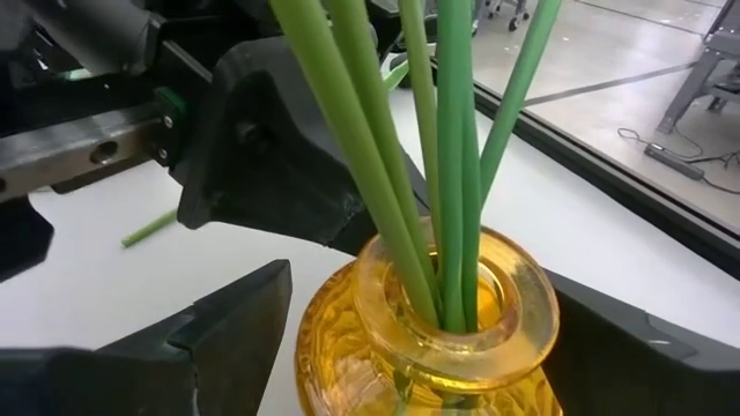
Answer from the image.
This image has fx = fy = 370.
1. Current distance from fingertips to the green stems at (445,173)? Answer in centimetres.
The straight-line distance between the gripper tips and the green stems at (445,173) is 4.6 centimetres.
